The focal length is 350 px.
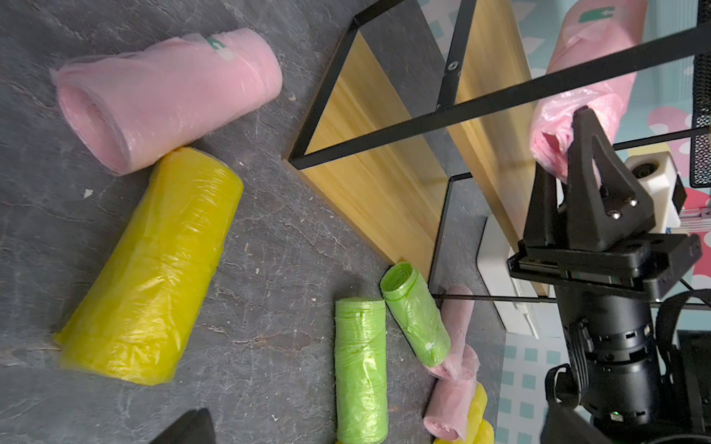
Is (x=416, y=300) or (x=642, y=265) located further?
(x=416, y=300)

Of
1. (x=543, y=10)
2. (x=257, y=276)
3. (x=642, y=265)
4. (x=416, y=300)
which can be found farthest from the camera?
(x=543, y=10)

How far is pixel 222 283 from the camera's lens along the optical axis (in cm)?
27.6

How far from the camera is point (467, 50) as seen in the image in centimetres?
23.8

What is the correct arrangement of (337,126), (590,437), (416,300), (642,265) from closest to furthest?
(590,437) → (642,265) → (337,126) → (416,300)

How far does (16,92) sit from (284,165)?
17.9 centimetres

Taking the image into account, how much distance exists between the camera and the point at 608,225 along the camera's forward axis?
0.197 m

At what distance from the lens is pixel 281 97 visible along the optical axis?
1.115ft

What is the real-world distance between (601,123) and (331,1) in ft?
1.043

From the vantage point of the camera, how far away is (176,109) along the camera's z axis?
0.217 m

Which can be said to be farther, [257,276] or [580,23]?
[257,276]

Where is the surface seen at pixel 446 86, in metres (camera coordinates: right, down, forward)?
(0.060, -0.083, 0.227)

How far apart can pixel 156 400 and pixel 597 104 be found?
341 mm

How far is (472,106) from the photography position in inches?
8.30

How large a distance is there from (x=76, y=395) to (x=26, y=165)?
4.88 inches

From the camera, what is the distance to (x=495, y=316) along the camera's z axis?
0.739 metres

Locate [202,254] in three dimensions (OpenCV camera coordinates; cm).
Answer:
(-9.5, 2.0, 22.1)

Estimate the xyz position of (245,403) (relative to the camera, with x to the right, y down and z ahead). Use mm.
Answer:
(-88, 139, 279)

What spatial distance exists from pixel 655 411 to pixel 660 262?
0.104 metres

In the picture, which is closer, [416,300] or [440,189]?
[416,300]

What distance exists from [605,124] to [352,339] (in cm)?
26.4

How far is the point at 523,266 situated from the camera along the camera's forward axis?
24.1cm

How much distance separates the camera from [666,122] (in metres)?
0.623
